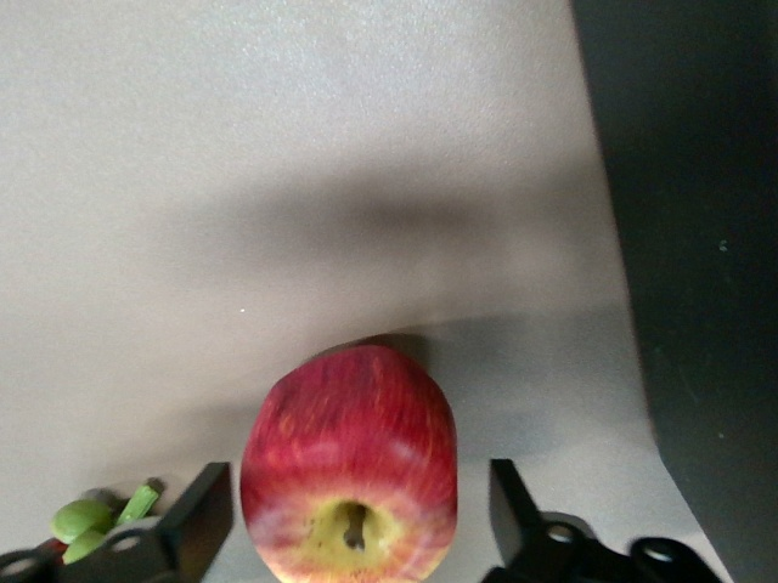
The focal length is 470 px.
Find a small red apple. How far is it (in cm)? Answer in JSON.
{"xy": [350, 467], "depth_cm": 11.9}
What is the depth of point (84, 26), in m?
0.136
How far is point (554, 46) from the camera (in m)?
0.137
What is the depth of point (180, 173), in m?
0.151
